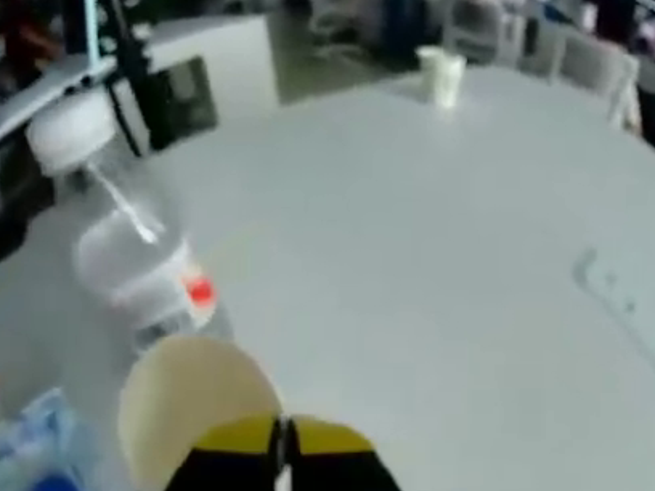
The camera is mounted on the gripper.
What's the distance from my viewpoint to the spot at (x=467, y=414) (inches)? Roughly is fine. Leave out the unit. 7
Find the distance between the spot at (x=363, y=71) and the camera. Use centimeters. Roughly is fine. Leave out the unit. 277
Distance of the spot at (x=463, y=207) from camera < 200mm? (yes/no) No
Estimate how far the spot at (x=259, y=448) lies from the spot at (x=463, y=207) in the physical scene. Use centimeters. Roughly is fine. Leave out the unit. 29
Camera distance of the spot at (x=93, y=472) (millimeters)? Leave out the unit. 132
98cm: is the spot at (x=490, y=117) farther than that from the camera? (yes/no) No
